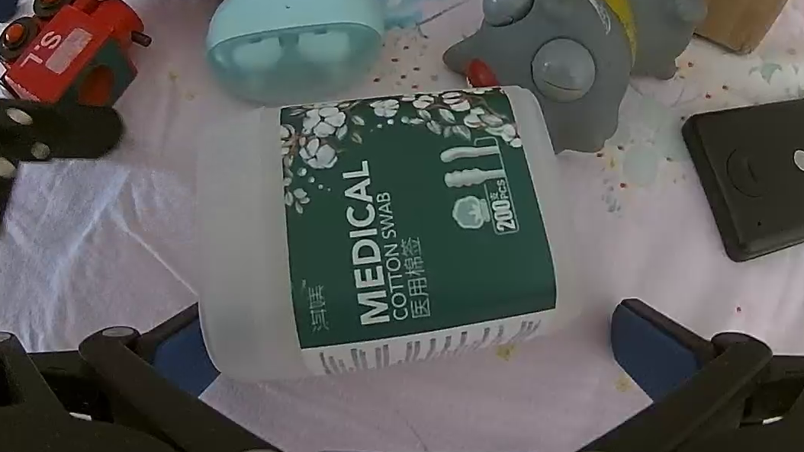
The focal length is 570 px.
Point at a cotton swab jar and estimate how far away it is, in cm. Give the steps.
Pixel: (380, 234)
Endpoints: (200, 251), (563, 213)
Apparent span = √((563 − 200)² + (251 − 213)²) = 365 px
Real span ≈ 7.9 cm
Distance from the camera = focal length × real span ÷ apparent span = 570 × 7.9 ÷ 365 = 12.3 cm
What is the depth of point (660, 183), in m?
0.170
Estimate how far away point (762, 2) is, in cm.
16.4
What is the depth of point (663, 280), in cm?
15.6
